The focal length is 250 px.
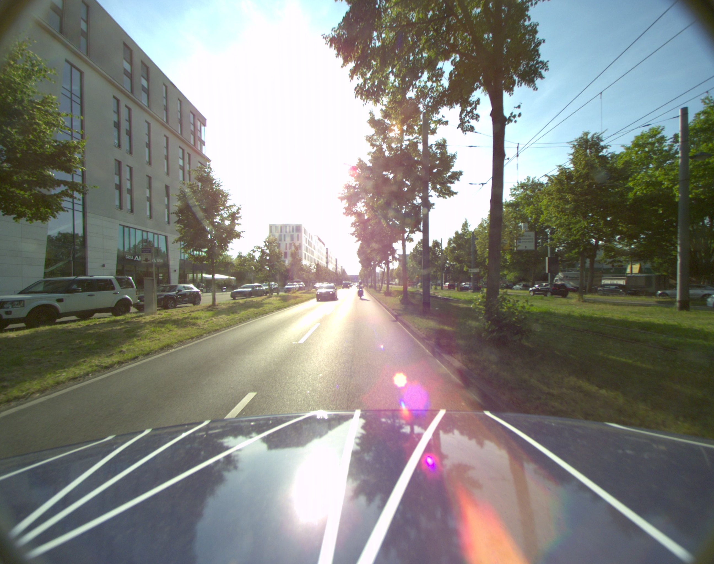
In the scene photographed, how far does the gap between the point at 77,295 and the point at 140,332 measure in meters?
4.10

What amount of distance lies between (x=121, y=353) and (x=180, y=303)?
10.7m

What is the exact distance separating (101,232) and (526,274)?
260ft

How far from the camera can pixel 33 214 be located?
6.81 meters

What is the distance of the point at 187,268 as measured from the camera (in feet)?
107

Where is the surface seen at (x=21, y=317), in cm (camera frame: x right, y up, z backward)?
(-1087, -106, -809)

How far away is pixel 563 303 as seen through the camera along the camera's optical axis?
16.1m

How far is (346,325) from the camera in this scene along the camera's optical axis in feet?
32.2

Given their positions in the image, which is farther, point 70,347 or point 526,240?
point 526,240

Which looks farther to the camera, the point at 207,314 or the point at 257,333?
the point at 207,314

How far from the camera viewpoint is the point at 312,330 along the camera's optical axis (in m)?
8.87

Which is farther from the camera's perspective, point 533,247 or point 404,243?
point 533,247

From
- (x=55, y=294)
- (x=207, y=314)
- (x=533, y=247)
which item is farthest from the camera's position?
(x=533, y=247)

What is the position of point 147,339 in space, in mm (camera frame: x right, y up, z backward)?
(-6220, -1604, -7388)

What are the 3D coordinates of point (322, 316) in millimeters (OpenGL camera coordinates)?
(-1820, -1576, -12586)

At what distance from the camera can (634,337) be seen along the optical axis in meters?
6.70

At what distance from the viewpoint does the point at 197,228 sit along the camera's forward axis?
13.7 meters

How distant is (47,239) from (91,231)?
3162 mm

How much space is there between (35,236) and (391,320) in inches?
976

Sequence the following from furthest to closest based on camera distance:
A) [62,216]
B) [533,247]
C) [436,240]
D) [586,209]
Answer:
[436,240] → [533,247] → [586,209] → [62,216]

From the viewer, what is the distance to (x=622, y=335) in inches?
265

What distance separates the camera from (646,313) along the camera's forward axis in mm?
10396

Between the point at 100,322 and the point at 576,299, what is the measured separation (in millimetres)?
25500
